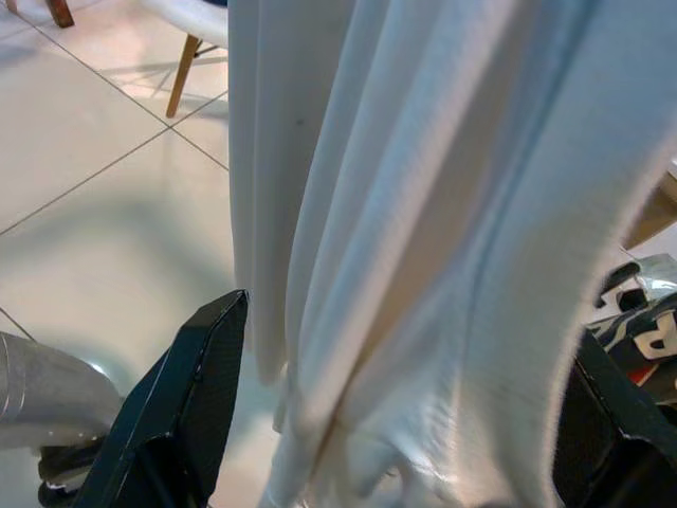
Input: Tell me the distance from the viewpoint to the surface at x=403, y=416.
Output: From the viewpoint of this photo, the surface at x=403, y=416 is 8.1 cm away.
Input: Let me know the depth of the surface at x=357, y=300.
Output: The camera is separated from the surface at x=357, y=300 by 8.8 cm.
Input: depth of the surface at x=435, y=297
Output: The surface at x=435, y=297 has a depth from the camera of 7.5 cm.
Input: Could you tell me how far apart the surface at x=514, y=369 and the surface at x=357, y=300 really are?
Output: distance from the surface at x=514, y=369 to the surface at x=357, y=300 is roughly 3.2 cm
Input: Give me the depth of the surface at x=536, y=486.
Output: The distance from the camera to the surface at x=536, y=486 is 7.4 cm.
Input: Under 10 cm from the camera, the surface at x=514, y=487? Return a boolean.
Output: true
